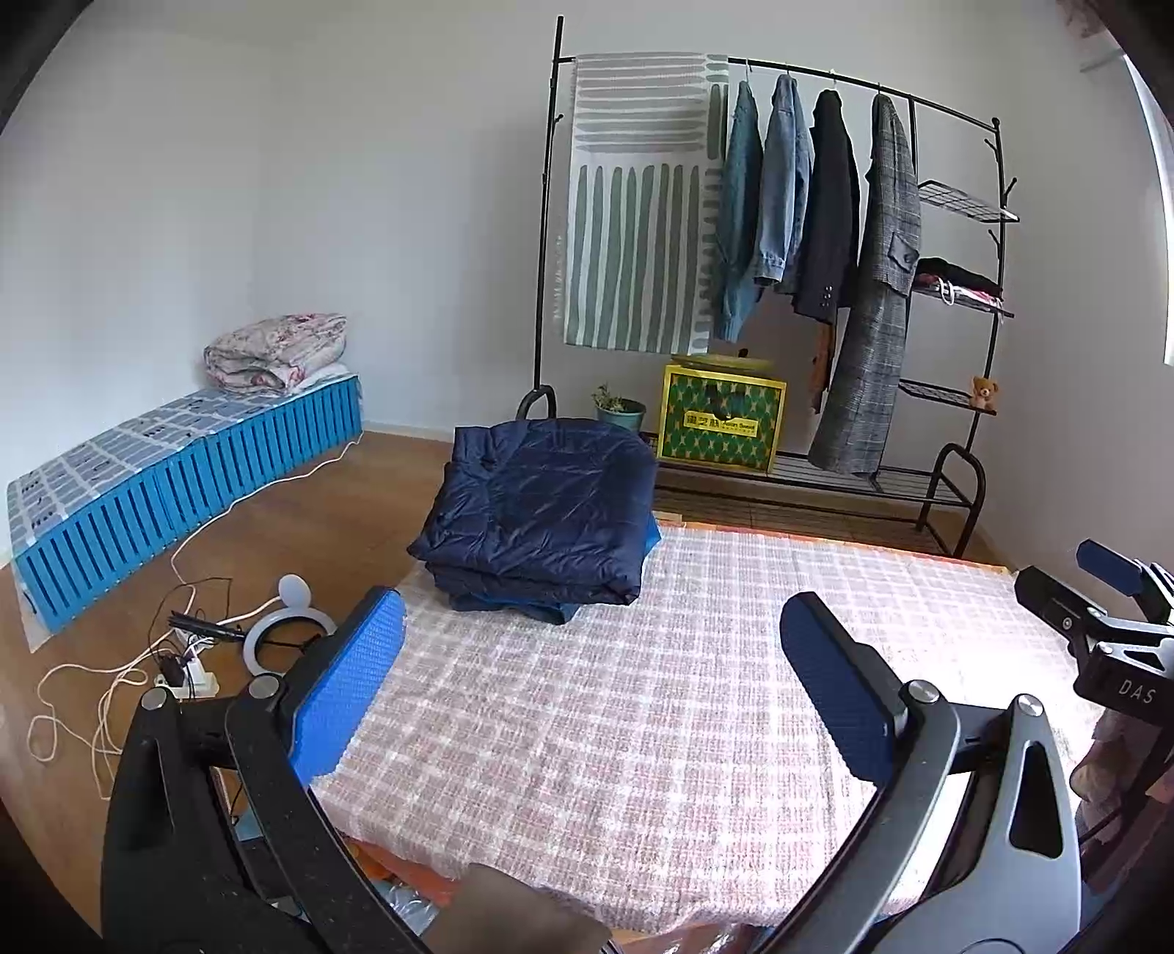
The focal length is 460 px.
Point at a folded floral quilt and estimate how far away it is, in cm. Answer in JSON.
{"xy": [274, 352], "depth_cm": 151.1}
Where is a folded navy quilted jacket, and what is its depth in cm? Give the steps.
Position in the image: (539, 505)
Edge pixels: (435, 501), (648, 516)
Size in the image = √((648 - 435)² + (516 - 501)²) = 214 px
True size ≈ 26.4 cm
Depth = focal length · true size / size in the image = 460 · 26.4 / 214 = 56.7 cm
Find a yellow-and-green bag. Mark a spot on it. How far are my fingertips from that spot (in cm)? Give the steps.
Where the fingertips would meet: at (586, 587), depth ≈ 13.1 cm
Yellow-and-green bag: at (723, 425), depth ≈ 115.3 cm
Forward = object depth - fingertip depth = 115.3 - 13.1 = 102.2 cm
Right of the fingertips ≈ 35.8 cm
Down from the fingertips ≈ -14.6 cm
Distance = √(forward² + right² + down²) = √(102.2² + 35.8² + (-14.6)²) = 109.3 cm
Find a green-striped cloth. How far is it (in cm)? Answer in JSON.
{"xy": [638, 205], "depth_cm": 108.9}
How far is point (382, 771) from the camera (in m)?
0.32
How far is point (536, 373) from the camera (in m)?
1.35
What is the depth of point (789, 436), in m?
1.40
